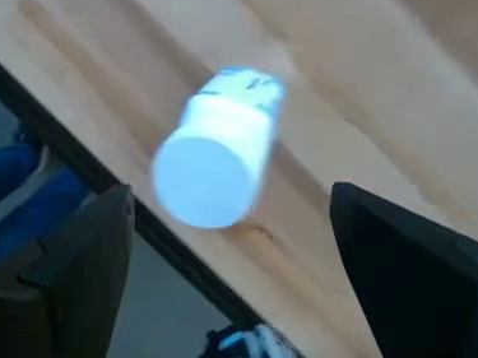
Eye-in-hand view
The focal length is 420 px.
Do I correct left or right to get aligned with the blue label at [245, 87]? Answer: Right.
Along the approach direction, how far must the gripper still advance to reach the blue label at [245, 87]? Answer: ~89 mm.
